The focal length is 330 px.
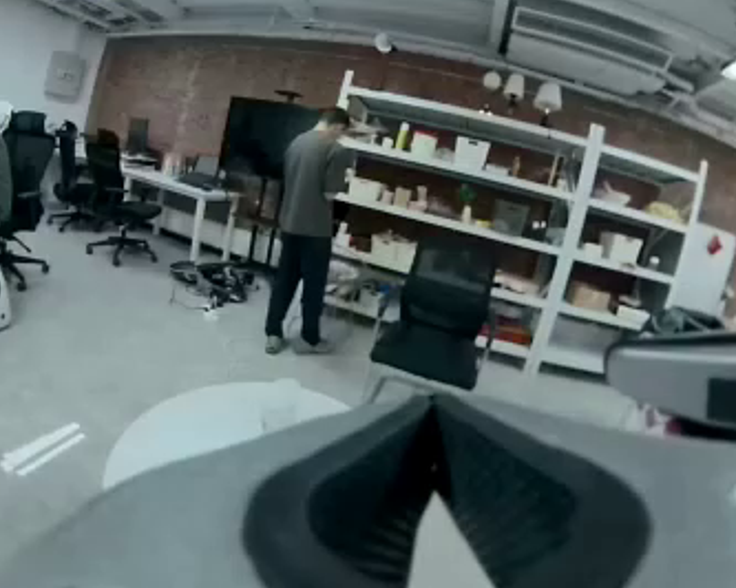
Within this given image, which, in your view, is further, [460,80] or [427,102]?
[460,80]

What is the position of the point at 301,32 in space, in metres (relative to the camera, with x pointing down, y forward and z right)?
(-2.348, 2.461, -0.691)

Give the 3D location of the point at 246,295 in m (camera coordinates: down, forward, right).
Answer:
(0.023, 2.470, -0.906)

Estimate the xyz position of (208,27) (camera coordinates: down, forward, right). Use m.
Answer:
(-2.621, 2.627, -1.753)

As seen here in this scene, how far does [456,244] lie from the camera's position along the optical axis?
1.67 meters

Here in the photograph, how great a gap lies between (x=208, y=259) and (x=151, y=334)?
1.42 m

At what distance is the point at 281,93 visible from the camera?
7.786ft

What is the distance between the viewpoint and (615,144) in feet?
7.00

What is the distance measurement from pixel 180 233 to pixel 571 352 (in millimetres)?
3791

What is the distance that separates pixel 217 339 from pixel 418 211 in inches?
60.62

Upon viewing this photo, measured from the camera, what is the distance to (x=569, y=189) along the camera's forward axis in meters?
2.19

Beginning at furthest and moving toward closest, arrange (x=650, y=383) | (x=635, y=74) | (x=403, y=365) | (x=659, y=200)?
(x=659, y=200), (x=635, y=74), (x=403, y=365), (x=650, y=383)

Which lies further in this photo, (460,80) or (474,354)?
(460,80)

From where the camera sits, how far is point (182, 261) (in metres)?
2.58

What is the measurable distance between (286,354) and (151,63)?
12.046 feet

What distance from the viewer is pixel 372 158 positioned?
2599 millimetres

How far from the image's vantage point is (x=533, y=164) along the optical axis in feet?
7.63

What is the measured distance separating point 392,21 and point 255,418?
3.22 metres

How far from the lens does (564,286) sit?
204.2 centimetres

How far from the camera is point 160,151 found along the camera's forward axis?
3.14 metres

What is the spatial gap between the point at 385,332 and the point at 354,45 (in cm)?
254.9

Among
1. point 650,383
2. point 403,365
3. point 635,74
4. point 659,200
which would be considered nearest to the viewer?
point 650,383

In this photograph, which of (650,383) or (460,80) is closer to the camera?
(650,383)
